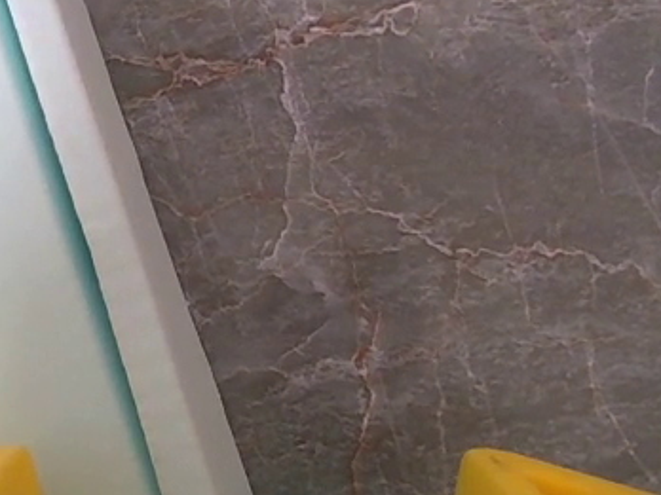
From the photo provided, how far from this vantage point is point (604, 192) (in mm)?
137

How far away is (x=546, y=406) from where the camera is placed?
134 millimetres

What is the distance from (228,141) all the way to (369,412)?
0.055 metres

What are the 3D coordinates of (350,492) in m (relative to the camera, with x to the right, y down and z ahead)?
(0.003, 0.043, 0.133)

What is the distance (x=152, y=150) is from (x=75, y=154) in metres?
0.039

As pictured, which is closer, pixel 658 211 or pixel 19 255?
pixel 19 255

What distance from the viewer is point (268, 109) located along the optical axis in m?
0.138

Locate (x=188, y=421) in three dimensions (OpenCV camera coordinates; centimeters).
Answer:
(-1.9, 2.3, 9.8)

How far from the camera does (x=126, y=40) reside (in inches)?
5.47

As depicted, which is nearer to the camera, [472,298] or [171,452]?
[171,452]

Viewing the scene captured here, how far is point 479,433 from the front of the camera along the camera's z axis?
0.440ft

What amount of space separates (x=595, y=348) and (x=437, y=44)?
0.061 m

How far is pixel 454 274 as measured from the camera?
0.446 ft

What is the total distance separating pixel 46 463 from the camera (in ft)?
0.322

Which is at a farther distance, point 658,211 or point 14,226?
point 658,211

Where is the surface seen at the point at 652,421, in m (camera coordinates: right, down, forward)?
(0.054, 0.029, 0.134)

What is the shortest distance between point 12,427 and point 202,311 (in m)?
0.044

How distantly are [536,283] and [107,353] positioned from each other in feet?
0.250

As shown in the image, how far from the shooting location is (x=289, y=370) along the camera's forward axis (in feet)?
0.442

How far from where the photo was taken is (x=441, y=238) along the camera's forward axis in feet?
0.447
